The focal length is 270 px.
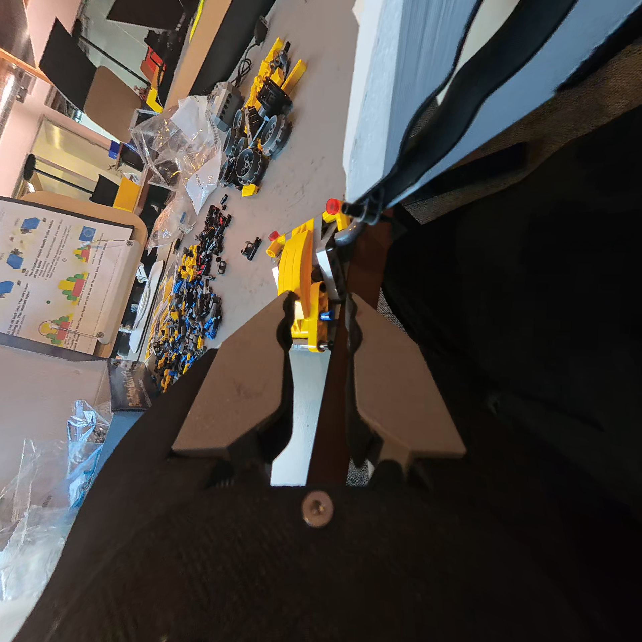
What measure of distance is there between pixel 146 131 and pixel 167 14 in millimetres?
509

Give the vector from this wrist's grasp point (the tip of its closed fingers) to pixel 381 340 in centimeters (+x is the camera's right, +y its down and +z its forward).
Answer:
(2.2, 2.2, -5.5)

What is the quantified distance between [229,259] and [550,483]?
1.217ft

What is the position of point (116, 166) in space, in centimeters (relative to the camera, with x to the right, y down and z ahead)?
(-372.2, -282.6, 491.1)

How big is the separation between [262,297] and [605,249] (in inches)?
8.49

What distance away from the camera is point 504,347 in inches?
7.93

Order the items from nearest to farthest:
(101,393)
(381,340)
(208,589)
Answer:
(208,589) < (381,340) < (101,393)

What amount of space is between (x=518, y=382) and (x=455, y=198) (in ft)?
2.779

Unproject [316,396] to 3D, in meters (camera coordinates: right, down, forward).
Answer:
(-0.003, 0.042, 0.149)

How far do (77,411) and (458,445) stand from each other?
0.619m

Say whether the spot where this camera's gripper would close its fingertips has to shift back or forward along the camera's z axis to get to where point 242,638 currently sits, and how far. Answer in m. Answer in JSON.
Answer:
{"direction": "back", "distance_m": 0.115}

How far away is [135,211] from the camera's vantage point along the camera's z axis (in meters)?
1.640

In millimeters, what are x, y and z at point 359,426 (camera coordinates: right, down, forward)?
(10, 28, 71)

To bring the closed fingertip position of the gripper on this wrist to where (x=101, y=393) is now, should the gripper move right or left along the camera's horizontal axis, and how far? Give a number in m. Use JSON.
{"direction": "left", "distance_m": 0.384}

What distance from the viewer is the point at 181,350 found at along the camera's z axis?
0.320 metres

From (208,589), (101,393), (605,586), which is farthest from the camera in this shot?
(101,393)

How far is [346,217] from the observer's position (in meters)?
0.142

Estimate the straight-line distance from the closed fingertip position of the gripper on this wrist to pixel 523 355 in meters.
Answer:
0.149

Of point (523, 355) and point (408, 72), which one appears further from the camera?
point (523, 355)

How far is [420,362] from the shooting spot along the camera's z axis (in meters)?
0.088

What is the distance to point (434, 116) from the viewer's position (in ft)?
0.293

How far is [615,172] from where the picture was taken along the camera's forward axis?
145mm

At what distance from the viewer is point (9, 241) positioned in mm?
515

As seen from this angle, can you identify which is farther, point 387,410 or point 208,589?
point 387,410

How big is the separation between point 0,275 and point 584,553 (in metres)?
0.875

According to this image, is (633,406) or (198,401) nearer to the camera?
(198,401)

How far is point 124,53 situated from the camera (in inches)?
186.37
